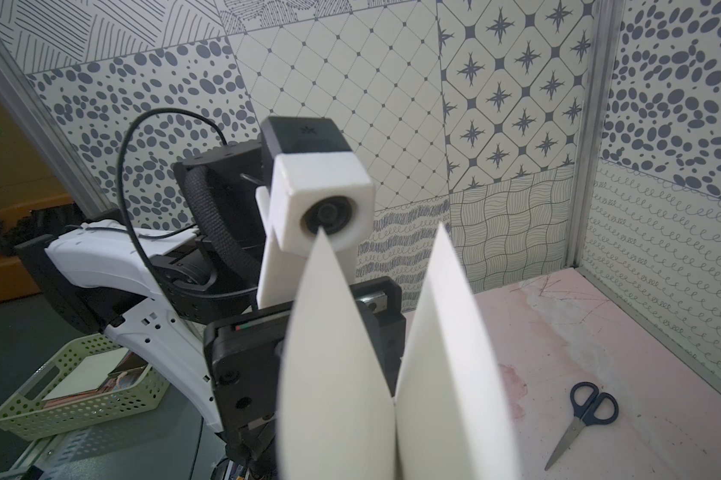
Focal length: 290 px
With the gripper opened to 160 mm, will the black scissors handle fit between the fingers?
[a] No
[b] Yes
b

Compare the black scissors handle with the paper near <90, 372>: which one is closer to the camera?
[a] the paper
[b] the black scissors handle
b

